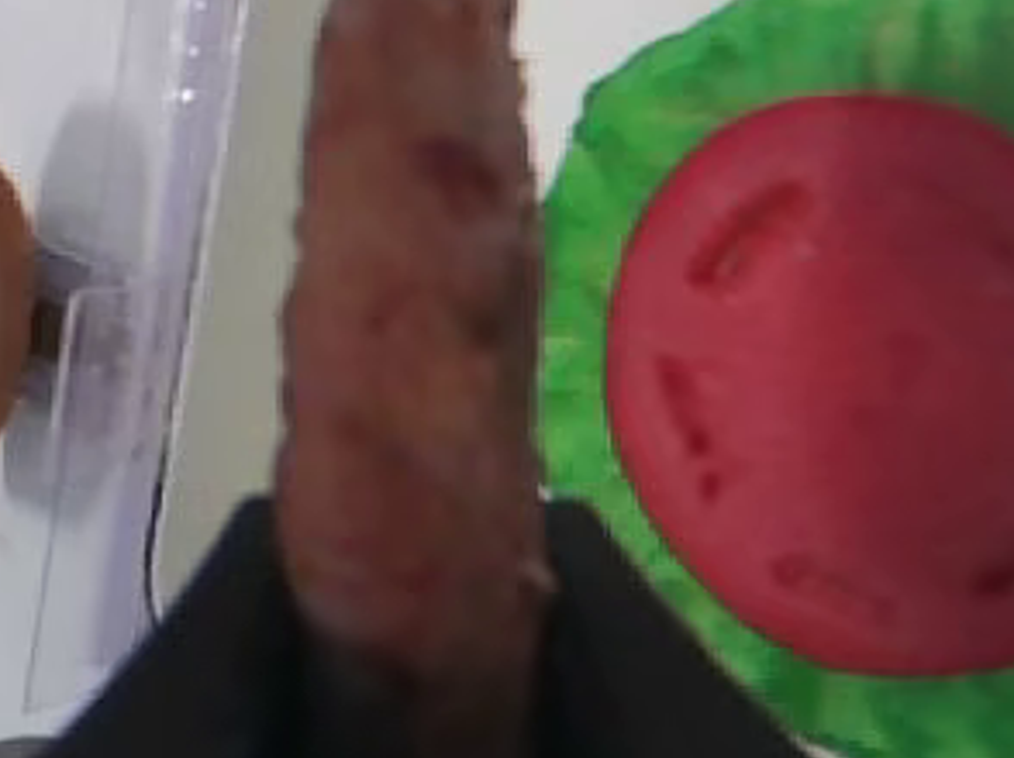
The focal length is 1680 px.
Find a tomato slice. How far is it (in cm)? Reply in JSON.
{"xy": [888, 380], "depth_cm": 23.8}
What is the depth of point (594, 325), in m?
0.27
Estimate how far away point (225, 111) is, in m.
0.30
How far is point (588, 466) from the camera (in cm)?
26.6
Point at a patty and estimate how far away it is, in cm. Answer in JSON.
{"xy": [408, 253], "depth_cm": 10.2}
